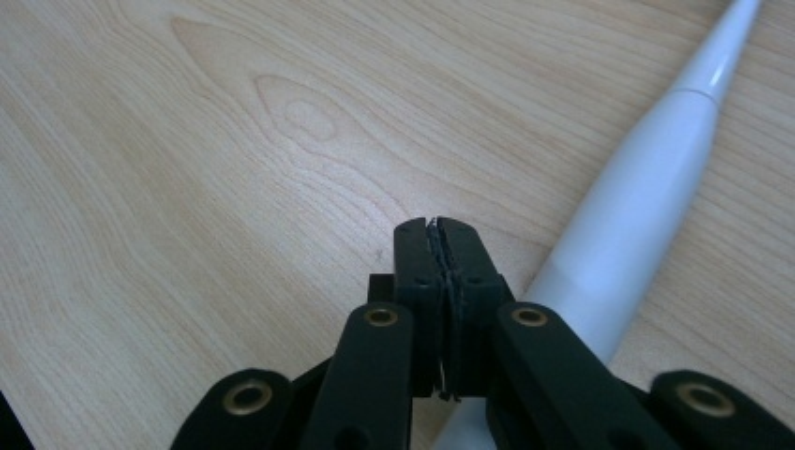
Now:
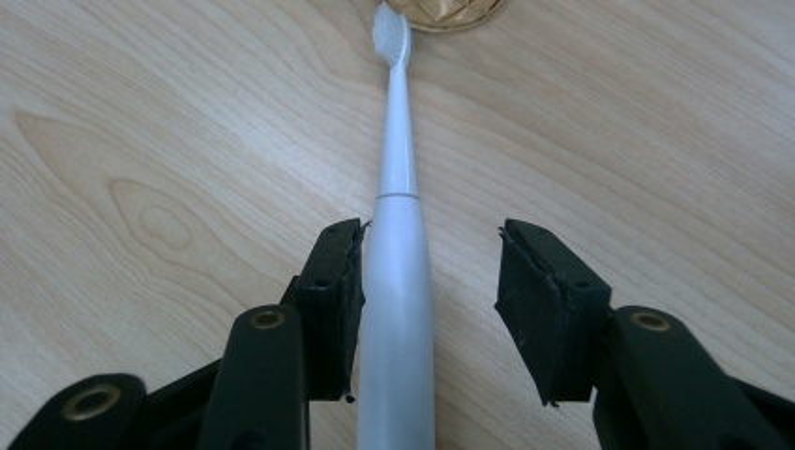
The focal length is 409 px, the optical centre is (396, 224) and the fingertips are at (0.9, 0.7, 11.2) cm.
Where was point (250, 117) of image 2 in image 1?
[402, 21]
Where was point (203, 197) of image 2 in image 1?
[351, 93]
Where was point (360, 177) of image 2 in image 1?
[525, 77]
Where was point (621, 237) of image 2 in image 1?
out of view
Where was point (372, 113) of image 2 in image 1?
[535, 18]
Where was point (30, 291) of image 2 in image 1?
[168, 175]
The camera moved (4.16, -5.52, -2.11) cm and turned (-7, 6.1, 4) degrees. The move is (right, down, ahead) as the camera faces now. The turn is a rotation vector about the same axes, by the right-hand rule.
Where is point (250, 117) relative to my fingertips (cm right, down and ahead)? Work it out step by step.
Match in image 1: (402, 21)
Lens distortion: small
With the camera's turn undone = (402, 21) rotated by (7, -6.1, -4) degrees = (340, -46)
Disparity in y = -46 - 117 = -163 px
Pixels from centre = -46 - 224 = -270 px
Depth = (focal length * move down - pixels from centre * move ahead) / disparity = (409 * (-5.52) - (-270) * (-2.11)) / (-163) = (-2257.68 - 569.7) / (-163) = -2827.38 / (-163) = 17.3 cm
Right of the camera = (x - centre x) * depth / focal length = (250 - 396) * 17.3 / 409 = -6.2 cm
Down from the camera = (y - centre y) * depth / focal length = (117 - 224) * 17.3 / 409 = -4.5 cm
From the fingertips = (right, down, depth) - fingertips = (-6.2, -4.5, 17.3) - (0.9, 0.7, 11.2) = (-7.1, -5.2, 6.1) cm
Between the fingers? no
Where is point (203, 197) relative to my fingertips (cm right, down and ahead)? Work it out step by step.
Match in image 1: (351, 93)
Lens distortion: small
With the camera's turn undone = (351, 93) rotated by (7, -6.1, -4) degrees = (291, 38)
Disparity in y = 38 - 197 = -159 px
Pixels from centre = 38 - 224 = -186 px
Depth = (focal length * move down - pixels from centre * move ahead) / disparity = (409 * (-5.52) - (-186) * (-2.11)) / (-159) = (-2257.68 - 392.46) / (-159) = -2650.14 / (-159) = 16.7 cm
Right of the camera = (x - centre x) * depth / focal length = (203 - 396) * 16.7 / 409 = -7.9 cm
Down from the camera = (y - centre y) * depth / focal length = (197 - 224) * 16.7 / 409 = -1.1 cm
From the fingertips = (right, down, depth) - fingertips = (-7.9, -1.1, 16.7) - (0.9, 0.7, 11.2) = (-8.8, -1.8, 5.5) cm
Between the fingers? no
